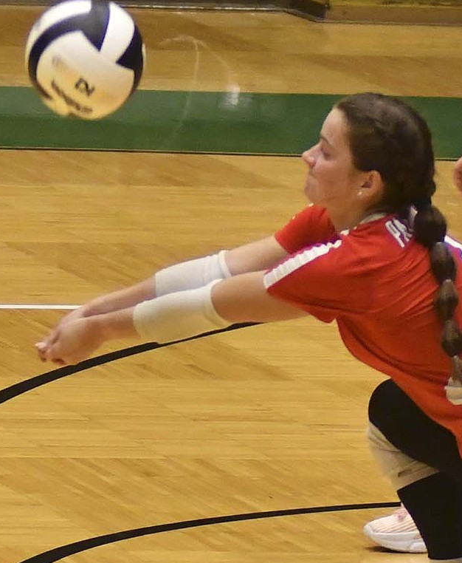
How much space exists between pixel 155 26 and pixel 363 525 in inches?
457

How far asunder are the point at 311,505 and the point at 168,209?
4665 mm

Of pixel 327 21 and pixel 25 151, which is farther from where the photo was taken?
pixel 327 21

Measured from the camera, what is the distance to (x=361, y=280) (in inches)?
243

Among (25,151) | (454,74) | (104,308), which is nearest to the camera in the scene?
(104,308)

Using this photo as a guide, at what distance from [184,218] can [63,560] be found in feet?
16.9

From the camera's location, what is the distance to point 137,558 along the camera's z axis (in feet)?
24.1

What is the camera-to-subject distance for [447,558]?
6.78 metres

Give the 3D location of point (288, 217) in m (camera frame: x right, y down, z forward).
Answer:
(0.18, -0.20, 12.54)

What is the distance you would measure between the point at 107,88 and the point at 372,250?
4.28 ft

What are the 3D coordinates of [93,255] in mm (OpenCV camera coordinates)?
(-396, -75, 11433)

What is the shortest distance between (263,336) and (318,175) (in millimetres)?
3983

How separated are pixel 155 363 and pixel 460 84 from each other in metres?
7.72

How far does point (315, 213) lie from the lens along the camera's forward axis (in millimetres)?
6864

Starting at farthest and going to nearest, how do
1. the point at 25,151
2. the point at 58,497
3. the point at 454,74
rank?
the point at 454,74, the point at 25,151, the point at 58,497

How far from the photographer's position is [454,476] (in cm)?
672

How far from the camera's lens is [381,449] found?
6.81 m

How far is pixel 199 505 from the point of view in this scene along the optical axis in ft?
25.9

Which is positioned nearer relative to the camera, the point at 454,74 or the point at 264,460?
the point at 264,460

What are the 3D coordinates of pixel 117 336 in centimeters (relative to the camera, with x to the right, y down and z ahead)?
(-18, 9, 634)

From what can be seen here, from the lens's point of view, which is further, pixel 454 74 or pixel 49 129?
pixel 454 74

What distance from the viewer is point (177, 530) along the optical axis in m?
7.62

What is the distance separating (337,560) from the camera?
7472 mm
